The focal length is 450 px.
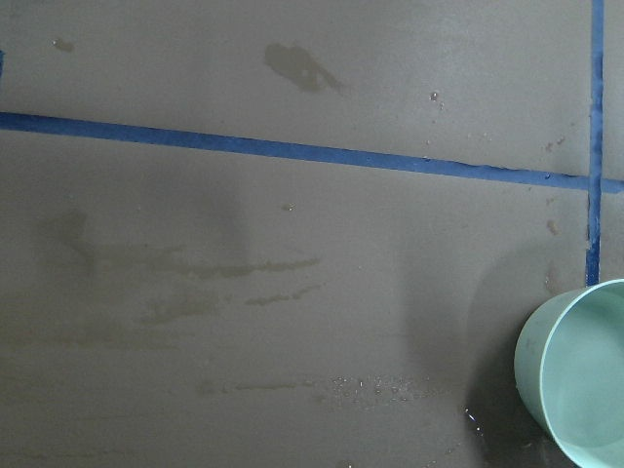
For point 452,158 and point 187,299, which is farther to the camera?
point 452,158

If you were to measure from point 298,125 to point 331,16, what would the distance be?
0.249 feet

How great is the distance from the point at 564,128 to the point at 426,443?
23.6 centimetres

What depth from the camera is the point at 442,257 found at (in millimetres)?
300

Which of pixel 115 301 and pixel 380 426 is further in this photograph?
pixel 380 426

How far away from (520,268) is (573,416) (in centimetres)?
10.3

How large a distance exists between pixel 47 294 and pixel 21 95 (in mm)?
117

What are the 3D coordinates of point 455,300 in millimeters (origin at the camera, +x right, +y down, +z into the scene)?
(95, 43, 301)

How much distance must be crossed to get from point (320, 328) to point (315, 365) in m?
0.023

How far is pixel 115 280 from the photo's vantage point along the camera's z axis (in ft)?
0.874

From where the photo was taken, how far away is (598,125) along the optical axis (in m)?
0.324

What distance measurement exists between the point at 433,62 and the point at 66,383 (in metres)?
0.303

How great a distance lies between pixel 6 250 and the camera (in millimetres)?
257

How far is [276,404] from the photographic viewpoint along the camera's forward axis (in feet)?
0.916

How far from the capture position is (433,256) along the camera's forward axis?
0.300m

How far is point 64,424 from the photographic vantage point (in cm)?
25.9

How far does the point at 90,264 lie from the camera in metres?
0.264

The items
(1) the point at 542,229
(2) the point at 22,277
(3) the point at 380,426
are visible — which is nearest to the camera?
(2) the point at 22,277

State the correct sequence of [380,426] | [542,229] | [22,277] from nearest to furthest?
1. [22,277]
2. [380,426]
3. [542,229]

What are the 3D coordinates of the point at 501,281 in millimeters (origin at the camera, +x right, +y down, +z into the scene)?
(128, 30, 307)

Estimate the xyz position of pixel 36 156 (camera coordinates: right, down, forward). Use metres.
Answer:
(-0.160, -0.046, 0.262)

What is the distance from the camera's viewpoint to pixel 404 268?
296 mm

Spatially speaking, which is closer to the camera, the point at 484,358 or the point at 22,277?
the point at 22,277
